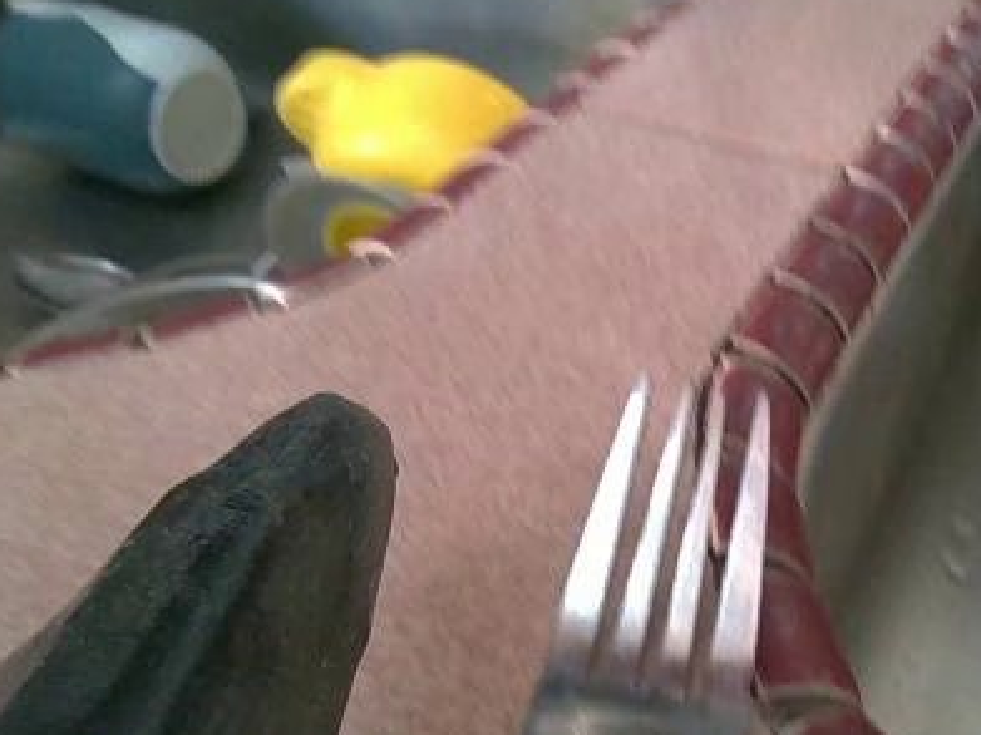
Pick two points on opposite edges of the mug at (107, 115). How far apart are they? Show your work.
Physical span: about 7.4 cm
Edge pixels: (89, 170), (140, 18)
Span in pixels = sqrt((140 - 89)^2 + (170 - 18)^2) = 160 px
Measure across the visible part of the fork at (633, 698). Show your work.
Physical span: about 2.3 cm
Edge pixels: (543, 673), (746, 731)
Span in pixels = sqrt((746 - 543)^2 + (731 - 673)^2) = 211 px
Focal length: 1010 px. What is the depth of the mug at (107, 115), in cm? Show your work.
Distance = focal length * physical span / span in pixels = 1010 * 7.4 / 160 = 46.7 cm
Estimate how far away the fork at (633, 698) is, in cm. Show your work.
Distance = focal length * physical span / span in pixels = 1010 * 2.3 / 211 = 11.0 cm
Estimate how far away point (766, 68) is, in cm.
23.9
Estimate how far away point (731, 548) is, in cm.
12.8
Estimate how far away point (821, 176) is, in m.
0.201
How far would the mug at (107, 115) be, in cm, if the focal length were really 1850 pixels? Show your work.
Distance = focal length * physical span / span in pixels = 1850 * 7.4 / 160 = 85.6 cm
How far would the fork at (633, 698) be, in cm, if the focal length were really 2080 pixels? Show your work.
Distance = focal length * physical span / span in pixels = 2080 * 2.3 / 211 = 22.7 cm
